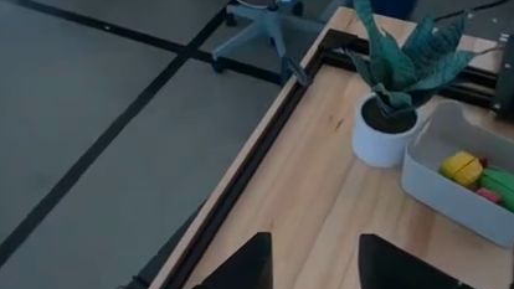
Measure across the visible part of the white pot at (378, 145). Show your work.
True size ≈ 8.2 cm
Edge pixels: (355, 120), (404, 148)
Size in pixels = √((404 − 355)² + (148 − 120)²) = 56 px
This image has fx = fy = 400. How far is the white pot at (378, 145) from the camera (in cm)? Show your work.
Depth = focal length × true size / size in pixels = 400 × 8.2 / 56 = 58.6 cm
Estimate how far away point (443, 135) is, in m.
0.632
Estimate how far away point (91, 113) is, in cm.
199.8
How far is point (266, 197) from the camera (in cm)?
61.0
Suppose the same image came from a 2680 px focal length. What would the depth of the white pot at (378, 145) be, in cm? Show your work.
Depth = focal length × true size / size in pixels = 2680 × 8.2 / 56 = 392.4 cm
